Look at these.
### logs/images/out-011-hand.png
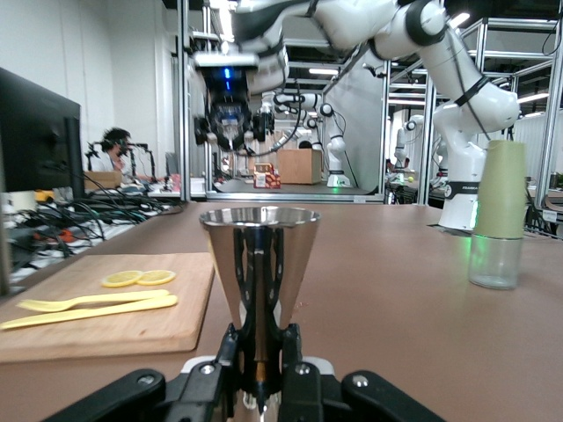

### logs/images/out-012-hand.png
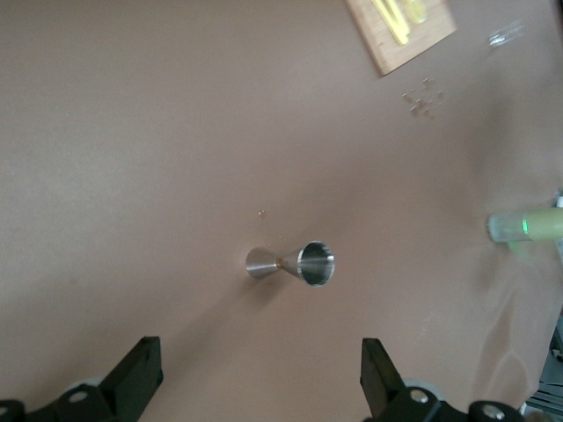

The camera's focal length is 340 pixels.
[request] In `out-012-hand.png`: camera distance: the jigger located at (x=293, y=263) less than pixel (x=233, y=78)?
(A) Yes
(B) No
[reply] (A) Yes
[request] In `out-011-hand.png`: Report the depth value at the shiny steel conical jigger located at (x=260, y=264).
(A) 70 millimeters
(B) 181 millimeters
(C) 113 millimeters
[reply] (C) 113 millimeters
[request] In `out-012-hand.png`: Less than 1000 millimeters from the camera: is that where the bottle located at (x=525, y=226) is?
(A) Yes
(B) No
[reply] (A) Yes
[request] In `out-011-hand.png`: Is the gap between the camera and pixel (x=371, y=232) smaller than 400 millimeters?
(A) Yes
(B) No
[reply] (B) No
